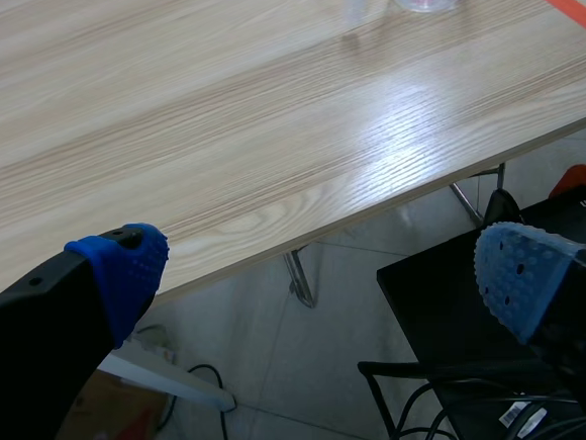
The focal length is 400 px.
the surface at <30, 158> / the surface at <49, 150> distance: 2 centimeters
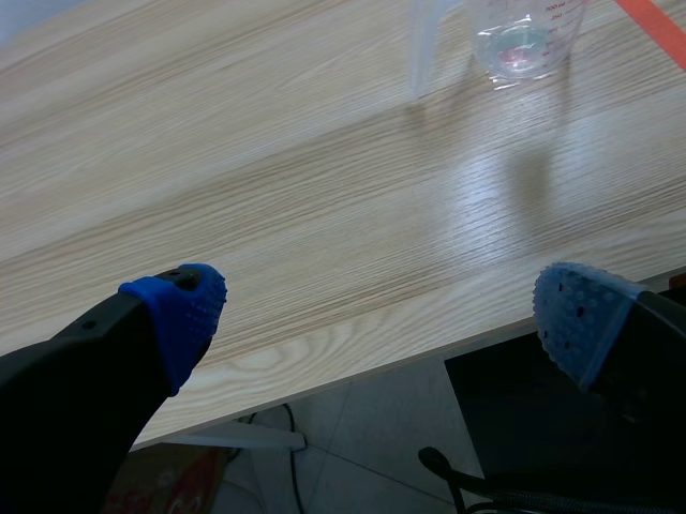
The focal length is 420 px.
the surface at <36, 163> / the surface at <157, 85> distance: 15 centimeters
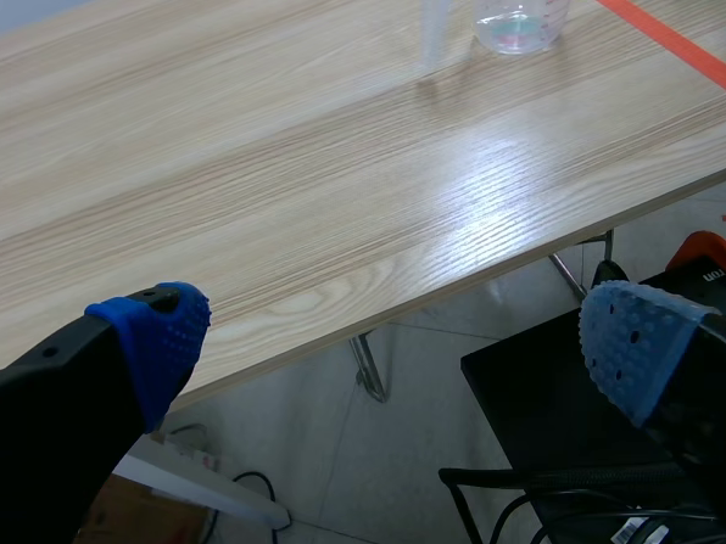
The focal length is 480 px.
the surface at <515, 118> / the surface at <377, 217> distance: 14 centimeters
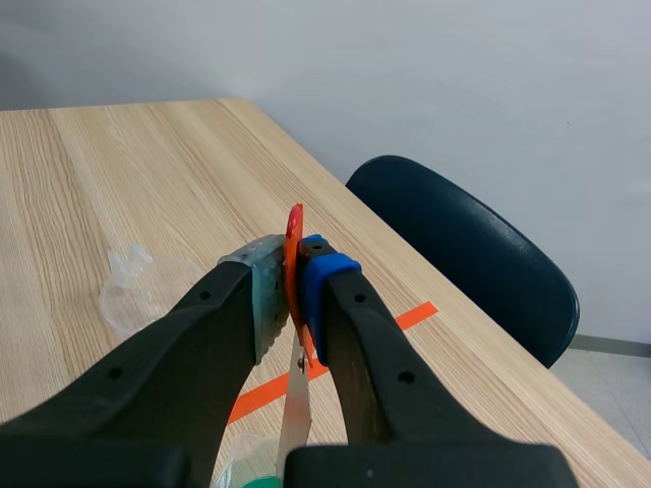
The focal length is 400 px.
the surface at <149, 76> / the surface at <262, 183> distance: 44 centimeters
